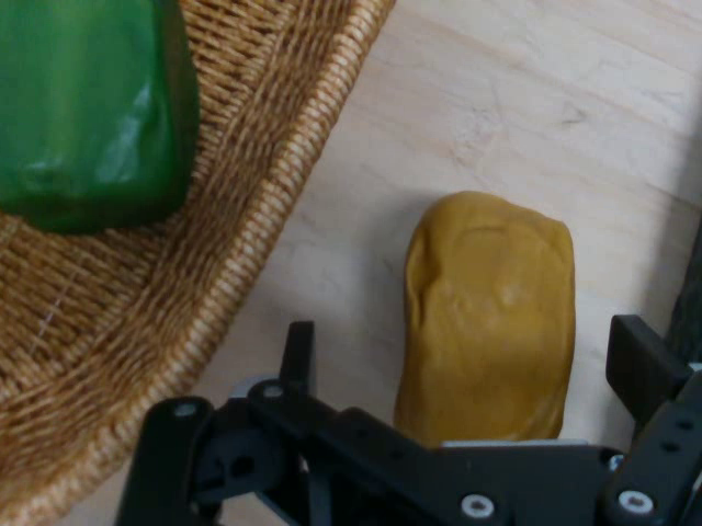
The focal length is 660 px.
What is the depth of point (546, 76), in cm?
26.0
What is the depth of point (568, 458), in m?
0.11
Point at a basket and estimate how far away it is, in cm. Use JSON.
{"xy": [115, 317], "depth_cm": 23.0}
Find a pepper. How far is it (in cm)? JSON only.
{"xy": [101, 109], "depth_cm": 18.1}
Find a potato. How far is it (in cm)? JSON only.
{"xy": [490, 269], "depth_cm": 19.9}
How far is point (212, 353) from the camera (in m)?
0.16
